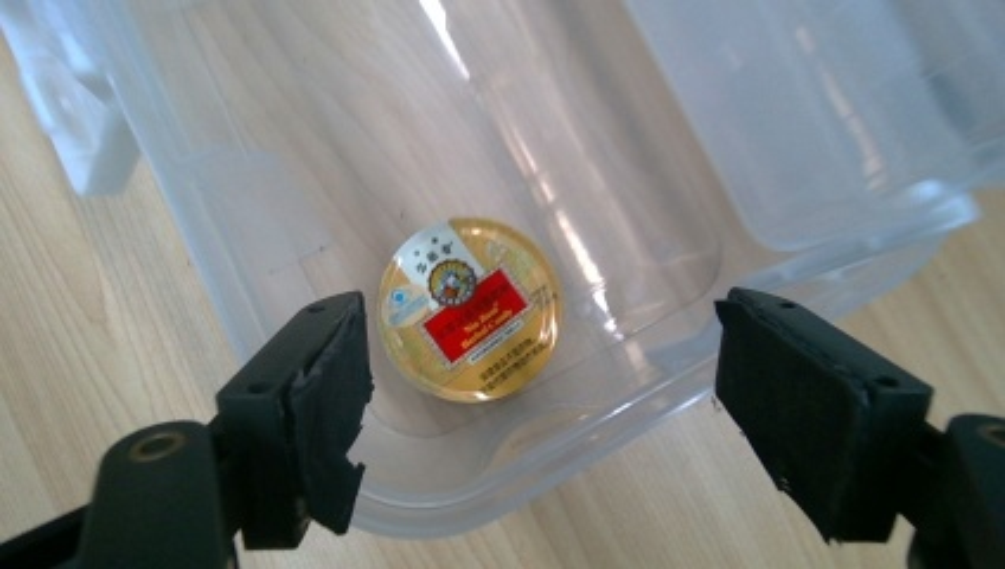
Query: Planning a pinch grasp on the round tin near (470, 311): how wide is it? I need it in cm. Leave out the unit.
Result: 7
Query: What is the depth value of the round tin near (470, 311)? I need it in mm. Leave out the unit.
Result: 194
